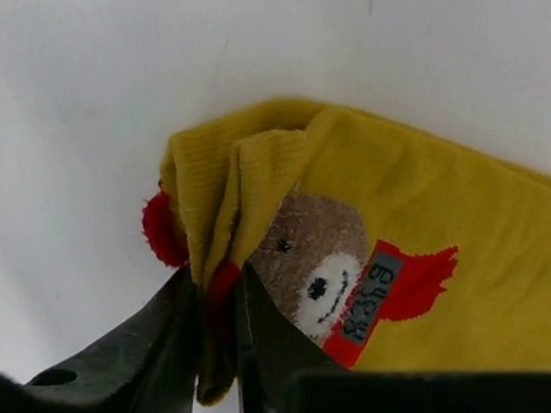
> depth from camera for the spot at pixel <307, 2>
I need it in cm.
Approx. 12.2 centimeters.
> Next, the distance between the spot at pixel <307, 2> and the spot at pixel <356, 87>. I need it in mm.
Approx. 23 millimeters.
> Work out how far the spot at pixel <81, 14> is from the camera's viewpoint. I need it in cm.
Approx. 11.8 centimeters.
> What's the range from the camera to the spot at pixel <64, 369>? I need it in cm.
Approx. 7.7 centimeters.
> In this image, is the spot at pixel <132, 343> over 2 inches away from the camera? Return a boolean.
True
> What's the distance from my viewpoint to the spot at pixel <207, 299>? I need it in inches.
Approx. 5.1 inches.
